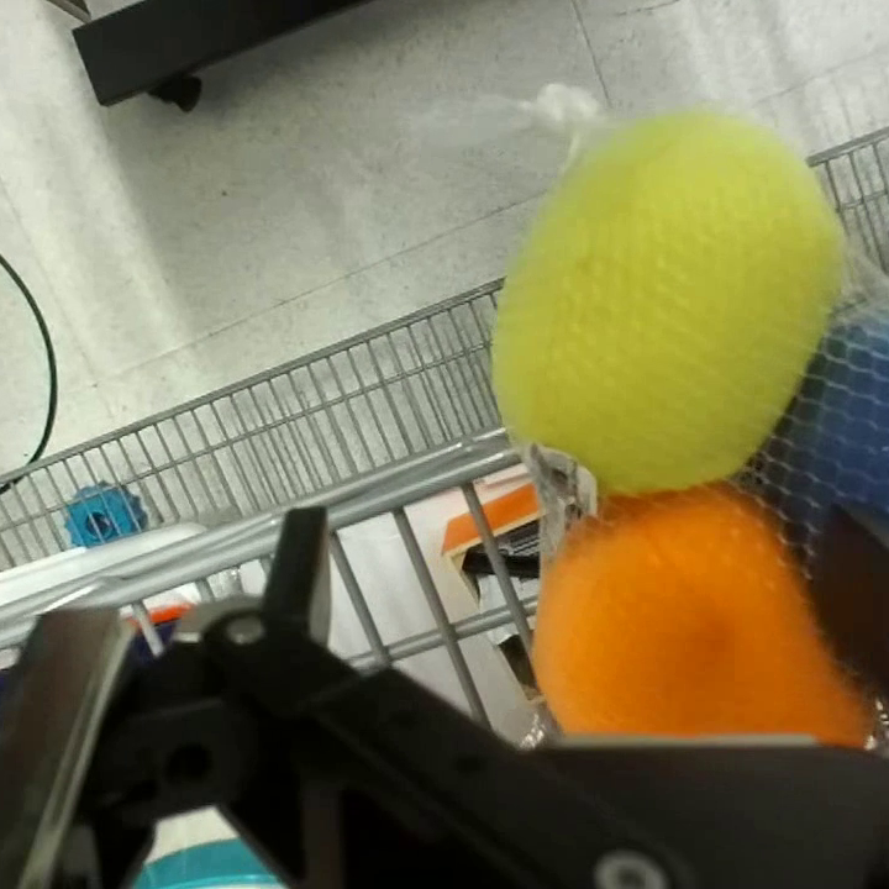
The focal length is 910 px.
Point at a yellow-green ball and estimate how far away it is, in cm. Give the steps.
Pixel: (673, 282)
Opposite edges: (586, 466), (753, 125)
Span in the image = √((753 - 586)² + (466 - 125)²) = 380 px
Actual span ≈ 7.5 cm
Distance from the camera = focal length · actual span / span in the image = 910 · 7.5 / 380 = 18.0 cm
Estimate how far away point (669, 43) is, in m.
0.874
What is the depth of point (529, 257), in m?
0.196
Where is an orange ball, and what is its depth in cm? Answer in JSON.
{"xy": [679, 643], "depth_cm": 18.6}
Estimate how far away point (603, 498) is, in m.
0.196
